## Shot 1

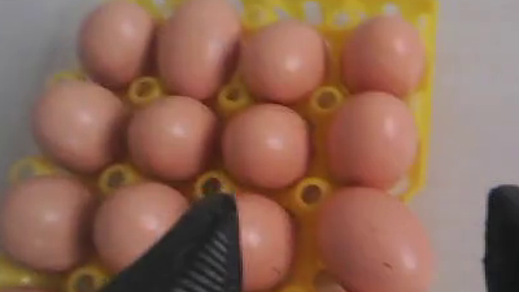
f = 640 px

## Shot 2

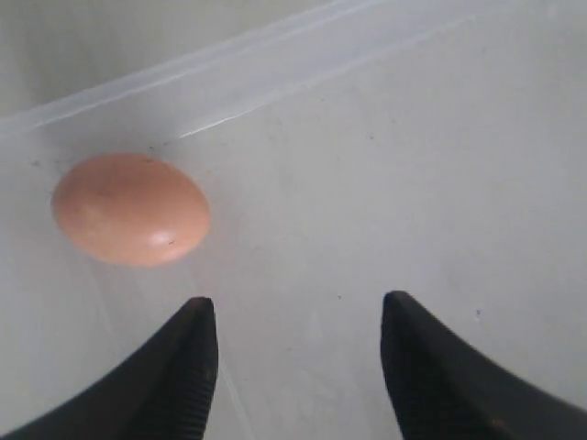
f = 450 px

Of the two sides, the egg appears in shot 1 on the right.
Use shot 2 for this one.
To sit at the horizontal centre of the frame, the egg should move right.
